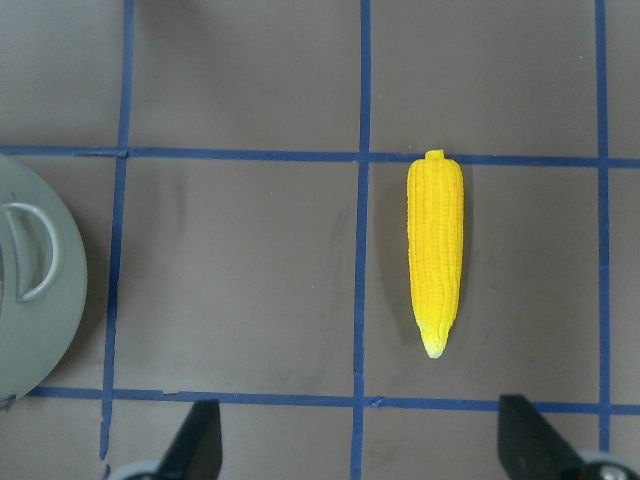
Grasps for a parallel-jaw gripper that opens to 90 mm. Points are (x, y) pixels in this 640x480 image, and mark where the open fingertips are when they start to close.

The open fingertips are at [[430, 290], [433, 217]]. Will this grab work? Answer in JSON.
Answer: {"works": false, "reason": "too_narrow"}

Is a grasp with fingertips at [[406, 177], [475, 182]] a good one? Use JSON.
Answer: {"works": false, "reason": "off_balance"}

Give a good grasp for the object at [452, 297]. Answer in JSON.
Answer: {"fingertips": [[395, 253], [468, 253]]}

